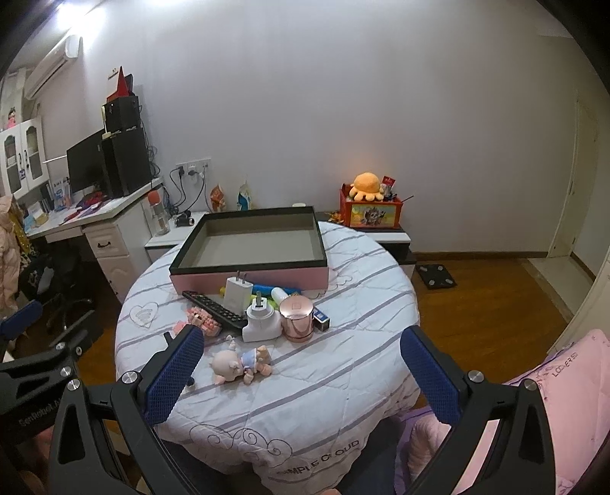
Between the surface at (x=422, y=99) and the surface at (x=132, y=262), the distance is 75.2 inches.
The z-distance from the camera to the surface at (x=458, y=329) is 44.0 inches.
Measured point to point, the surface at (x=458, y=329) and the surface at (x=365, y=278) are 44.2 inches apart.
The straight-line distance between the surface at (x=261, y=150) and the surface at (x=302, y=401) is 51.6 inches.
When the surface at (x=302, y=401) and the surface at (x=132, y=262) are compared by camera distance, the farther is the surface at (x=132, y=262).
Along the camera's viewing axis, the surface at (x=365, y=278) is 16.7 inches out.
